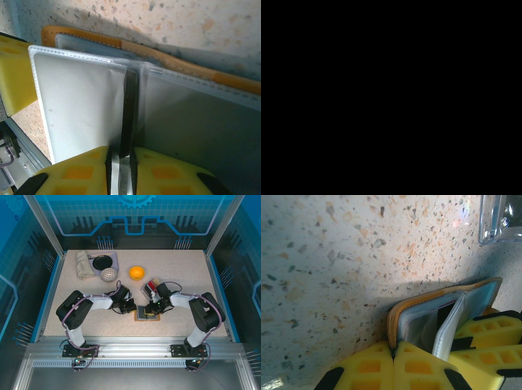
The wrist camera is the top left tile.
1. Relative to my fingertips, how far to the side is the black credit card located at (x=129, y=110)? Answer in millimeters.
3 mm right
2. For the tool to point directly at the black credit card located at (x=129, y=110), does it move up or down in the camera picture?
up
